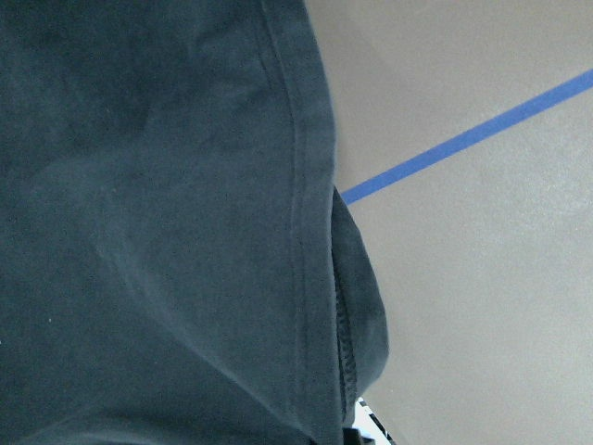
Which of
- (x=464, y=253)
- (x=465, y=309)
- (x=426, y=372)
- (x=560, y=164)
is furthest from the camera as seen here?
(x=426, y=372)

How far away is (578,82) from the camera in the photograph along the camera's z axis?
24.0cm

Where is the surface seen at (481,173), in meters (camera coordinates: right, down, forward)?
(0.116, -0.030, 0.270)

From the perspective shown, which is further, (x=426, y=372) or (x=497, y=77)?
(x=426, y=372)

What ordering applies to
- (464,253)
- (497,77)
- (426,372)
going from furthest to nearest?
(426,372) > (464,253) > (497,77)

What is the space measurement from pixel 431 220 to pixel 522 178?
61 mm

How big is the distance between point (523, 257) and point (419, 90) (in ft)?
0.464

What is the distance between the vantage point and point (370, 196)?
28.1cm

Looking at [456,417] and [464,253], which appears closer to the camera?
[464,253]

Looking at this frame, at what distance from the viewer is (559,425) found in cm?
37.1

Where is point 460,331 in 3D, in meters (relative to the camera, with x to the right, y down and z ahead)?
(0.126, 0.085, 0.331)

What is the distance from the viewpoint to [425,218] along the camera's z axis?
0.942 ft

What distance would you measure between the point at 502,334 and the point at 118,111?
0.313 m

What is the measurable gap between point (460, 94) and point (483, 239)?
103 mm

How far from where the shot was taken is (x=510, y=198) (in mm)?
277

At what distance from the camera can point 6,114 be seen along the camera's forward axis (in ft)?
0.831

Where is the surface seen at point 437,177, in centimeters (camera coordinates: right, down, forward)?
(8.9, -2.8, 27.3)

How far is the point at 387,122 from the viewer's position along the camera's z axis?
10.11 inches

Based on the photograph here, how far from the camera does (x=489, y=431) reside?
1.246 feet

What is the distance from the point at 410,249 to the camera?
0.981ft

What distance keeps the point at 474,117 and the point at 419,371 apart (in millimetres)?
211

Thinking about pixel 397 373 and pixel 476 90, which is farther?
pixel 397 373

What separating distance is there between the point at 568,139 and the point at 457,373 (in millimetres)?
201
